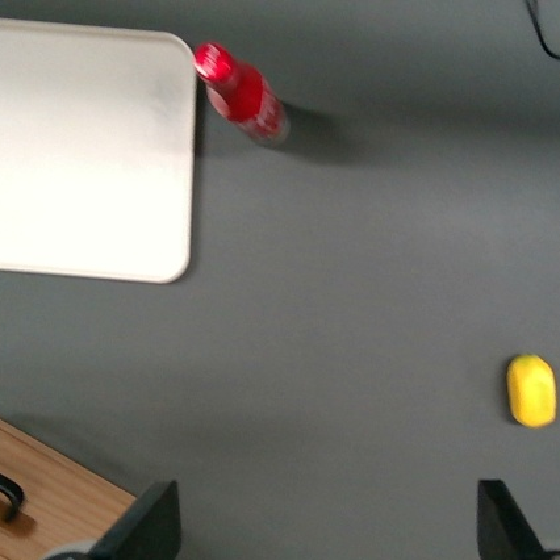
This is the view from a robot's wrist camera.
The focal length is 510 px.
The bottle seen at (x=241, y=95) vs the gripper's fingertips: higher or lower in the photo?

higher

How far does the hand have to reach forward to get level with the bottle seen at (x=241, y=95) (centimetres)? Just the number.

29.1

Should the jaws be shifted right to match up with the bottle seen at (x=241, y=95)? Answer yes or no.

no

